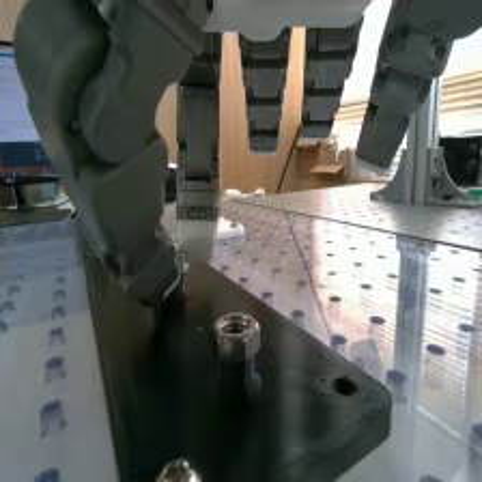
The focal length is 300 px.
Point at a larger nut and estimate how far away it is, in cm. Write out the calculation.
Pixel: (237, 334)
Edge pixels: (216, 336), (259, 336)
Span in pixels = 259 - 216 = 43 px
Actual span: about 1.2 cm
Depth = focal length * actual span / span in pixels = 300 * 1.2 / 43 = 8.4 cm
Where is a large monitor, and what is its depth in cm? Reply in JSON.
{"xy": [24, 160], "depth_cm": 88.8}
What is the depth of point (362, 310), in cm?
13.7
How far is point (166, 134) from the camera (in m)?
2.50
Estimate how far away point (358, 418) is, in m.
0.07
